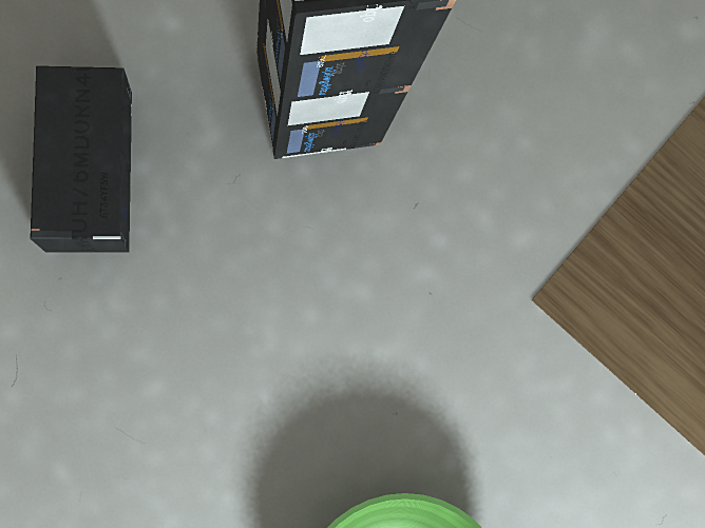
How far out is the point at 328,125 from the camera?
50.8cm

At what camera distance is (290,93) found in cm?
44.5

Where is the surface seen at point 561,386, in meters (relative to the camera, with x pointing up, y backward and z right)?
(-0.073, -0.557, 0.124)

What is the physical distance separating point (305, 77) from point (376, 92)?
0.05 m

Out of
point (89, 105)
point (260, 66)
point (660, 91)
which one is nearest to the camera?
point (89, 105)

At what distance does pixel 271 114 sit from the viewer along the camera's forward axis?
526 mm

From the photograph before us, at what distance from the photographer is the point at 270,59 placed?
48.2 cm

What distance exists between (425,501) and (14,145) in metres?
0.31

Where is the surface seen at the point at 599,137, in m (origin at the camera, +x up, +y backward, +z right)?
(0.079, -0.585, 0.154)

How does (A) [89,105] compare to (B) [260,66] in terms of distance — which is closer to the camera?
(A) [89,105]

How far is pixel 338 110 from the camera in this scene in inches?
19.04

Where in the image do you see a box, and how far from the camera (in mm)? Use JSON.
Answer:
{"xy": [81, 159], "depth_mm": 502}

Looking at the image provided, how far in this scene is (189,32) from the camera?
1.850ft

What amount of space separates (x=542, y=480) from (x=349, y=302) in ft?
0.50

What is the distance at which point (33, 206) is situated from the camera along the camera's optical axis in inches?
19.47

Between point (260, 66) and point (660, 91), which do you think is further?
point (660, 91)

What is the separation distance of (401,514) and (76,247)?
23.3 cm

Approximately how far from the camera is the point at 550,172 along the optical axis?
1.894ft
